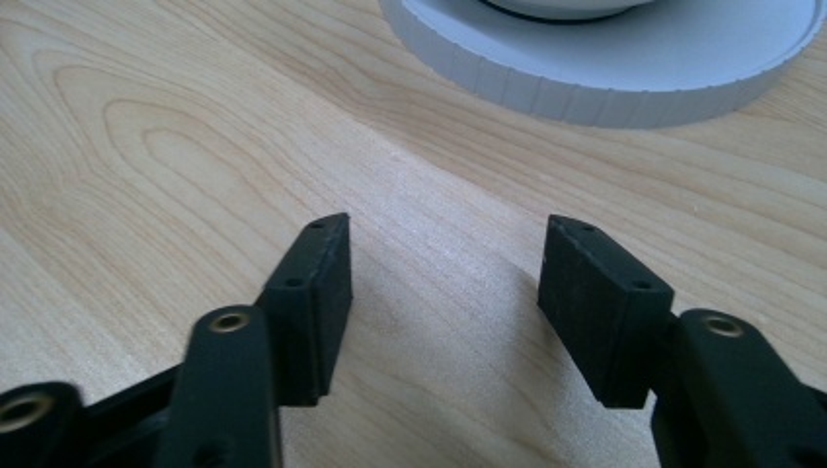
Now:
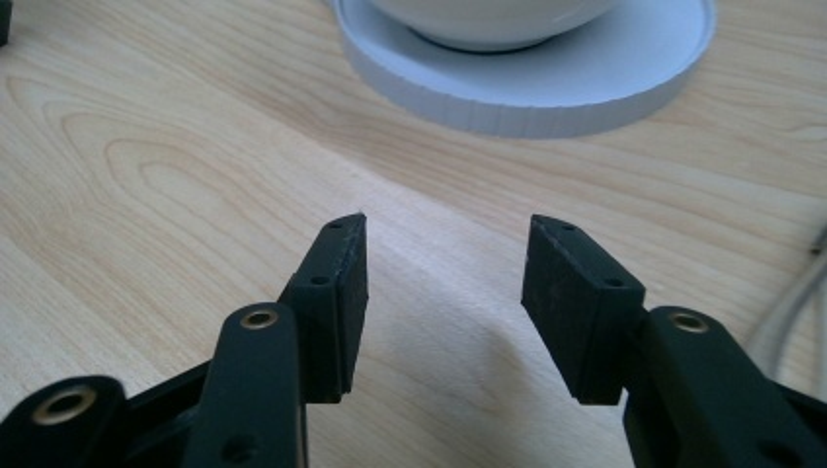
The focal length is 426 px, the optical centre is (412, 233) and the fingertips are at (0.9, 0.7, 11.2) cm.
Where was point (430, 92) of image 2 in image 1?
[489, 65]
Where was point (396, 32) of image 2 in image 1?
out of view
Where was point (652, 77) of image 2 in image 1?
[753, 63]
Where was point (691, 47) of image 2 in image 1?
[800, 31]
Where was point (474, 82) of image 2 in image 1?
[543, 56]
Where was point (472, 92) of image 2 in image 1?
[541, 68]
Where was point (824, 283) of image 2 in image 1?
out of view
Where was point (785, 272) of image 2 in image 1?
out of view
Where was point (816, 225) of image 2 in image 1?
out of view
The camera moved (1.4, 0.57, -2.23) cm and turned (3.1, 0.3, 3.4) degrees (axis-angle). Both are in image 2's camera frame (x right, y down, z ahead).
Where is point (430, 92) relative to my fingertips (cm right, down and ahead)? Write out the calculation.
In image 1: (489, 65)
Lens distortion: small
Without the rotation = (489, 65) rotated by (-3.1, -0.3, -3.4) degrees = (476, 87)
Shift in x = 476 - 430 = 46 px
Pixels from centre = 476 - 412 = 64 px
Depth = (focal length * move right - pixels from centre * move ahead) / shift = (426 * 1.4 - 64 * (-2.23)) / 46 = (596.4 - (-142.72)) / 46 = 739.12 / 46 = 16.1 cm
Right of the camera = (x - centre x) * depth / focal length = (430 - 412) * 16.1 / 426 = 0.7 cm
Down from the camera = (y - centre y) * depth / focal length = (92 - 233) * 16.1 / 426 = -5.3 cm
From the fingertips = (right, down, depth) - fingertips = (0.7, -5.3, 16.1) - (0.9, 0.7, 11.2) = (-0.2, -6.0, 4.9) cm
If I closed now, would that point be between the fingertips? no
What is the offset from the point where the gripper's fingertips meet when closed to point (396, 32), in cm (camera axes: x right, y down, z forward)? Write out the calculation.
In image 1: out of view, so can't triangulate
Estimated depth ≈ 17.9 cm
Right of the camera = (x - centre x) * depth / focal length = (396 - 412) * 17.9 / 426 = -0.7 cm
Down from the camera = (y - centre y) * depth / focal length = (32 - 233) * 17.9 / 426 = -8.4 cm
From the fingertips = (right, down, depth) - fingertips = (-0.7, -8.4, 17.9) - (0.9, 0.7, 11.2) = (-1.6, -9.1, 6.7) cm
If I closed now, would that point be between the fingertips? no
